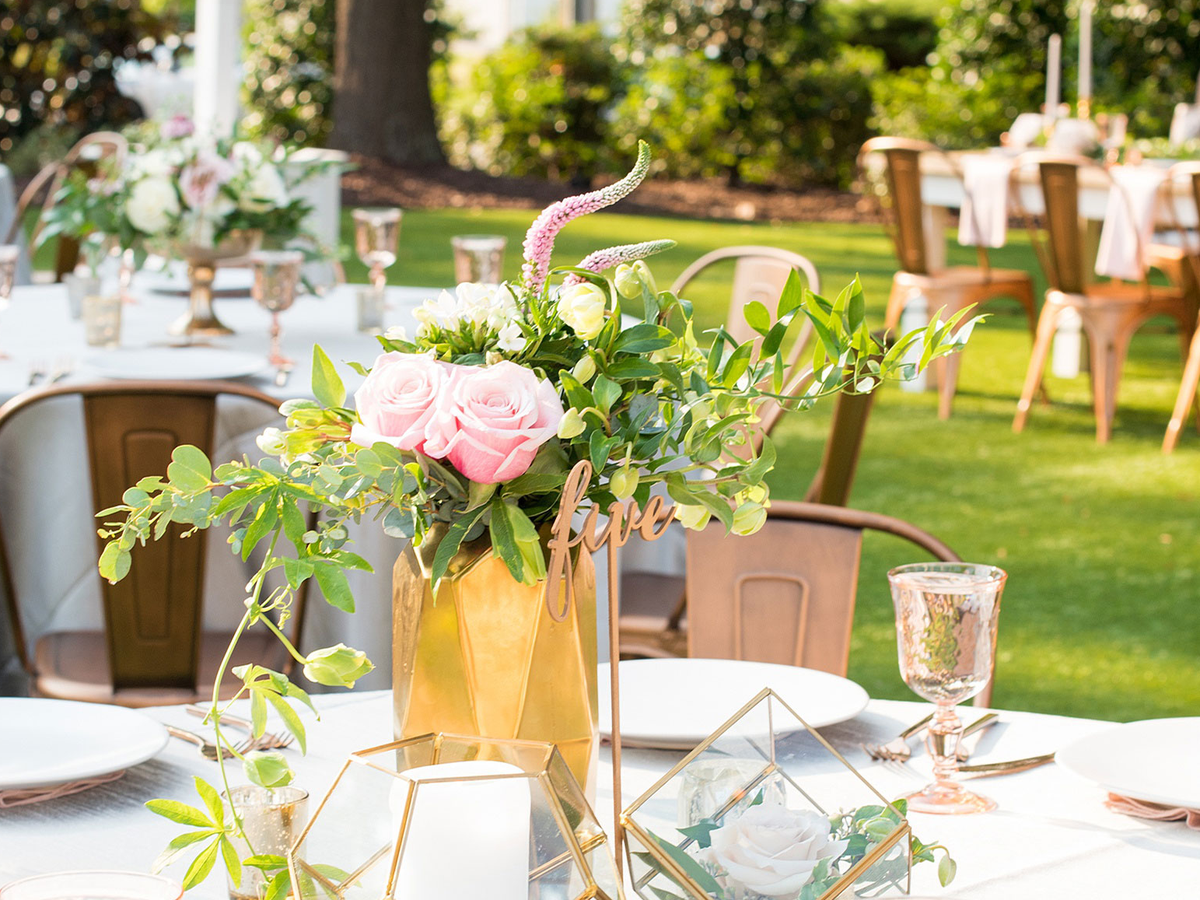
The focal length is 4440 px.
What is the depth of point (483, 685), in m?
2.364
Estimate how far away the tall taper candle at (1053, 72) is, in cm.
1253.2
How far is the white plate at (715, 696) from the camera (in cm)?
288.2
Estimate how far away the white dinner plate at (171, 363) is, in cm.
551.6
